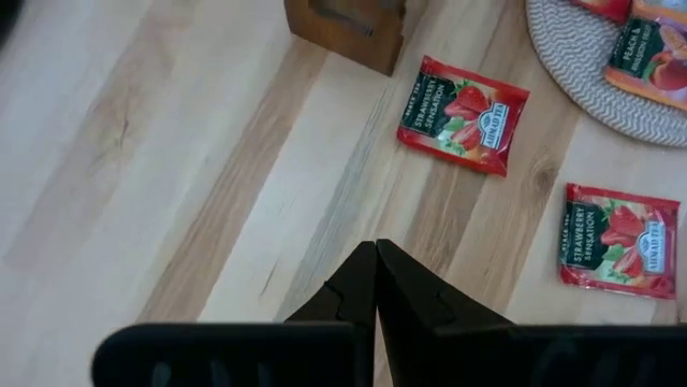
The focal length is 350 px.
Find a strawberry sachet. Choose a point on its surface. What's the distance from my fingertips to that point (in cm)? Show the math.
Where the fingertips would meet: pixel (378, 259), depth ≈ 11.0 cm
Strawberry sachet: pixel (618, 232), depth ≈ 22.2 cm
Forward = object depth − fingertip depth = 22.2 − 11.0 = 11.2 cm
Right of the fingertips ≈ 16.6 cm
Down from the fingertips ≈ 0.3 cm
Total distance = √(forward² + right² + down²) = √(11.2² + 16.6² + 0.3²) = 20.0 cm
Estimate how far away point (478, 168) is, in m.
0.225
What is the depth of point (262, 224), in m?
0.224
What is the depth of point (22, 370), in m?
0.210
